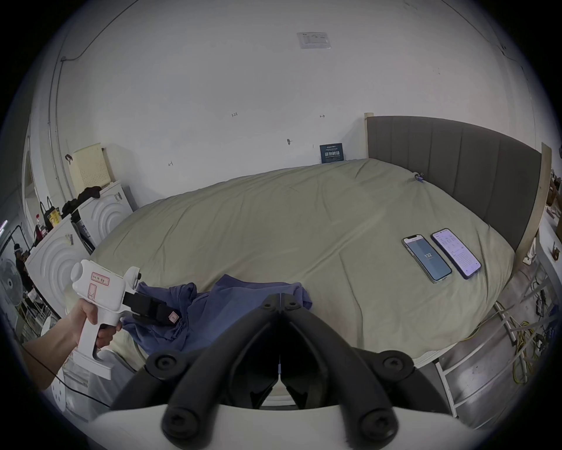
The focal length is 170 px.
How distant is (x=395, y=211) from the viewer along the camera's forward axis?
0.44 metres

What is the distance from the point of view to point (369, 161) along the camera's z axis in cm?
90.1

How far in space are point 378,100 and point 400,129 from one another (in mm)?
590

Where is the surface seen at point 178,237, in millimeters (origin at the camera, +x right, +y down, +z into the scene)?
(-389, 47, 554)

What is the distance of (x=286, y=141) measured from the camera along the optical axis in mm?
1110

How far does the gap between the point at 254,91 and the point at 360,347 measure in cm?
135.7

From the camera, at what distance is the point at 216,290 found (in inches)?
11.05

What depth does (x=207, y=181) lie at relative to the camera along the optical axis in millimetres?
1244

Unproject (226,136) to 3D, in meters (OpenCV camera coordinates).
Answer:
(-0.404, -0.647, 1.068)

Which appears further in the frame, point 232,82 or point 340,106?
point 340,106

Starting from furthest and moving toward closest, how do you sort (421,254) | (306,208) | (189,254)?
(306,208) > (189,254) > (421,254)

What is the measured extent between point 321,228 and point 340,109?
1.05 metres

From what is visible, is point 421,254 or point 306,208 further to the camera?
point 306,208

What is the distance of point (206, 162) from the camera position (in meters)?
1.16

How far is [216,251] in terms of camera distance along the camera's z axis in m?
0.45

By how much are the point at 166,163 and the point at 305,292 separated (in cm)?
147.2

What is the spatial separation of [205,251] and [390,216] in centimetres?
56.0

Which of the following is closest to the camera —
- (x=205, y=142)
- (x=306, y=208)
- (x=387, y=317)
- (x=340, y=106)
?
(x=387, y=317)

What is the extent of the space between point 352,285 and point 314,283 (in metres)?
0.07

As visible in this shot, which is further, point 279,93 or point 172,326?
point 279,93

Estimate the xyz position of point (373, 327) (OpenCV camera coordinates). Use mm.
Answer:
(148, 164, 208)

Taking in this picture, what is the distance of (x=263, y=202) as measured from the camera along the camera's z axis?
0.67 m

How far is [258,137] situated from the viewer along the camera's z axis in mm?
1086
